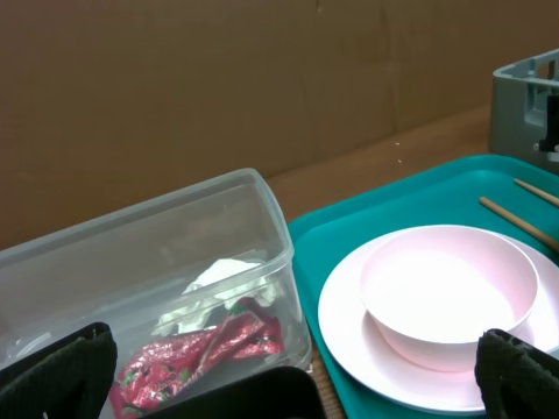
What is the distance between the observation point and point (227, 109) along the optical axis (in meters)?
0.572

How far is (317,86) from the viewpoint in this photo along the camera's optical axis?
0.584m

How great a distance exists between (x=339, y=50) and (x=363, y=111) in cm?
10.4

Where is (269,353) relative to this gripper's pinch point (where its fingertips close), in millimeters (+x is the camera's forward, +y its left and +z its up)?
(210, 11, -82)

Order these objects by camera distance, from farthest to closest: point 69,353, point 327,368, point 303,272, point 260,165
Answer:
1. point 260,165
2. point 303,272
3. point 327,368
4. point 69,353

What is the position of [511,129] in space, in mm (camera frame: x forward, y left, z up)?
(461, -293, 101)

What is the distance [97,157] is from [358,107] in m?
0.408

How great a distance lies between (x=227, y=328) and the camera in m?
0.302

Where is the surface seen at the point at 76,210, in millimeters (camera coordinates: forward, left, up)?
(595, 312, -1)

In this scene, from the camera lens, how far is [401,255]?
1.032ft

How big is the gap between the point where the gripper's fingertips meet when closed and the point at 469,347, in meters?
0.167

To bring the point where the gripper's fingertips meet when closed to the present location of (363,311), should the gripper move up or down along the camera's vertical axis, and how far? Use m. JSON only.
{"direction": "down", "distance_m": 0.049}

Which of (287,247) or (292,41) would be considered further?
(292,41)

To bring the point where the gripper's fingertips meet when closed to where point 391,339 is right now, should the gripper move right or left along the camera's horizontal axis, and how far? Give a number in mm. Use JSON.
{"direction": "right", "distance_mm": 71}

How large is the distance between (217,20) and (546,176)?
45.2 centimetres

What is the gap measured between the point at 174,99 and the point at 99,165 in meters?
0.150

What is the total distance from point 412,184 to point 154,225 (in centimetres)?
30.6

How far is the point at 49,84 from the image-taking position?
514 mm

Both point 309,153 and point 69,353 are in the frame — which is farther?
point 309,153

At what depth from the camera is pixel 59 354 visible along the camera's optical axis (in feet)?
0.251

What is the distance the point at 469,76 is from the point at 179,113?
48.5 cm

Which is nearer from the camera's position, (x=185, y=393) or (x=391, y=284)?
(x=185, y=393)

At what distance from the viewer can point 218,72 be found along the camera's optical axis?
547 millimetres

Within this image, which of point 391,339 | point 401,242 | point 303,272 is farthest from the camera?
point 303,272

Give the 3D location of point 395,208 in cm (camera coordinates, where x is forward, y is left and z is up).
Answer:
(44.5, -13.8, 0.1)

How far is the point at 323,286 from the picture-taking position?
364mm

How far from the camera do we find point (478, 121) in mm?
603
